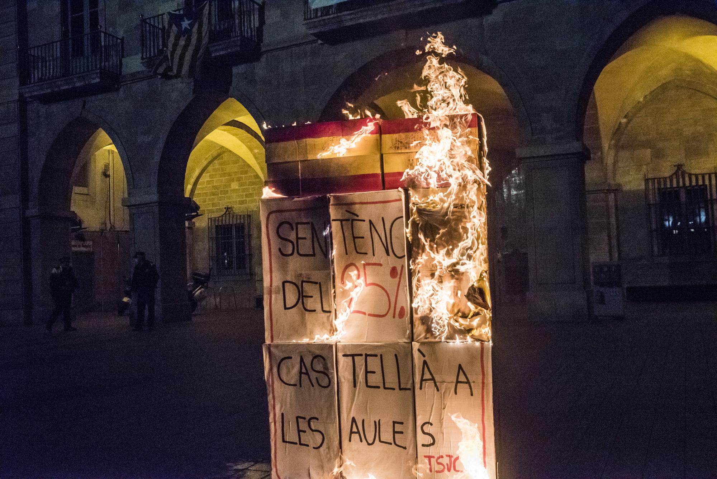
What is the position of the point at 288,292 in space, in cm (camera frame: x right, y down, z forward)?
(-34, 26, 325)

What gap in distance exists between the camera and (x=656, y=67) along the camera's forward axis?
56.4 feet

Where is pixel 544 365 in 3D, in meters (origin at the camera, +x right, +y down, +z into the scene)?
(2.07, 1.40, 7.54)

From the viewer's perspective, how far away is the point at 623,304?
498 inches

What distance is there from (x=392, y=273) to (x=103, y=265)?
75.3ft

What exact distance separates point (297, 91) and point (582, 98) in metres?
5.80

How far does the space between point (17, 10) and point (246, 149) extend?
316 inches

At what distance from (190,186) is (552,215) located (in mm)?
15733

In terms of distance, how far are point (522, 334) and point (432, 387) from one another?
26.5ft

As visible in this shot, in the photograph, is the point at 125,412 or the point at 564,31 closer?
the point at 125,412

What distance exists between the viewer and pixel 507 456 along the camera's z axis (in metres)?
4.14

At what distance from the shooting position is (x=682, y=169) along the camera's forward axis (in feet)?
58.7

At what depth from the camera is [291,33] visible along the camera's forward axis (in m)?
14.5

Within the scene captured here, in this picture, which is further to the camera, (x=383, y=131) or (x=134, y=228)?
(x=134, y=228)

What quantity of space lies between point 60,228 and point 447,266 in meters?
17.5

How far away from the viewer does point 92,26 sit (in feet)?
58.3

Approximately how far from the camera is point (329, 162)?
3.24m

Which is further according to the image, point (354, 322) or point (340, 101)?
point (340, 101)

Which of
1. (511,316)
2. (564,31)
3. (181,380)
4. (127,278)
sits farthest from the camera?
(127,278)

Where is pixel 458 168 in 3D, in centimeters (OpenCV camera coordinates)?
(46, -33, 311)

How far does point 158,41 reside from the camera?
53.4 ft

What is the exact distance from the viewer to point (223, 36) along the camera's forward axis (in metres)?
15.4

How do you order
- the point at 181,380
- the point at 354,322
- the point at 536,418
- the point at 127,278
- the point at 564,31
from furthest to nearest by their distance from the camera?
the point at 127,278 > the point at 564,31 > the point at 181,380 > the point at 536,418 > the point at 354,322
